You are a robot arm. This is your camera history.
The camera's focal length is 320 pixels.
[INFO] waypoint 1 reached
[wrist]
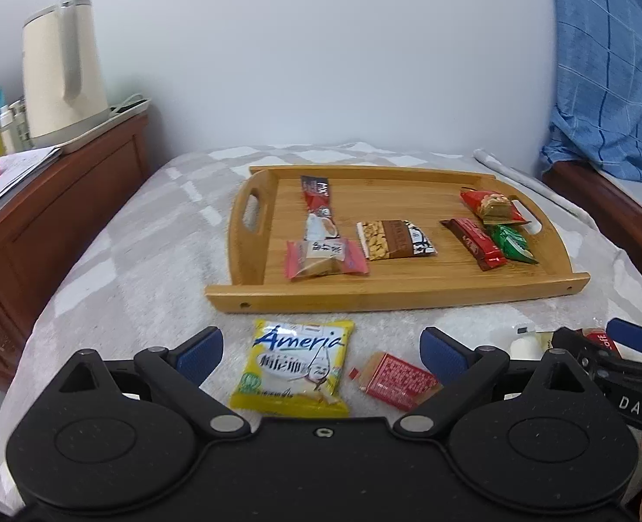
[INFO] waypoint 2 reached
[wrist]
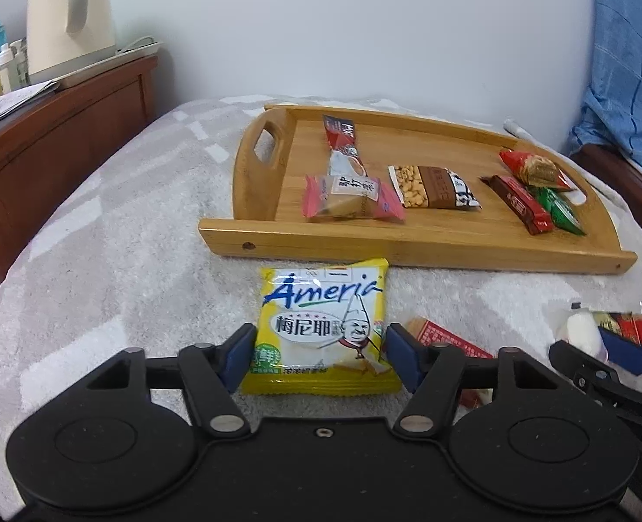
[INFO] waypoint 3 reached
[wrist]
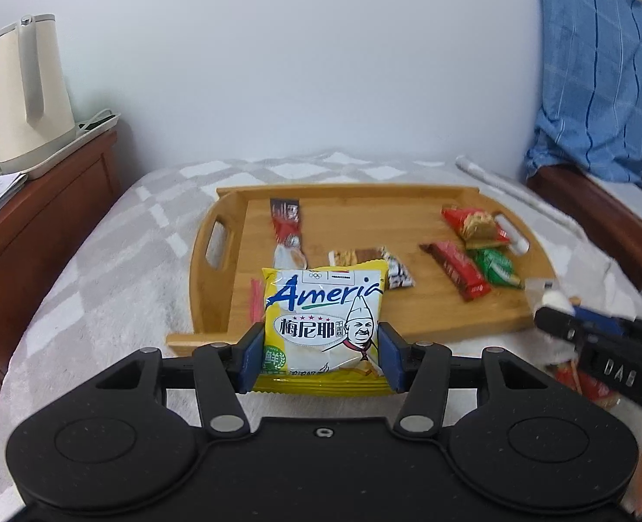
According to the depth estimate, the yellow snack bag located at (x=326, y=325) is 15 cm from the camera.
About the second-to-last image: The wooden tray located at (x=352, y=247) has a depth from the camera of 19 cm.
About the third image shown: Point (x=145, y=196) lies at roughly 49 cm from the camera.
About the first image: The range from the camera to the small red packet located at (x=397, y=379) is 21 cm.
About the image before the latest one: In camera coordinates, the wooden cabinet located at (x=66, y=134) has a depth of 30 cm.
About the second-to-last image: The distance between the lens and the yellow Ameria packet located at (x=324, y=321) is 15 cm.
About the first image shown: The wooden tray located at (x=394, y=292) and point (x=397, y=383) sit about 7 cm from each other.
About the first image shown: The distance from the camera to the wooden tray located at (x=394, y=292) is 25 cm.
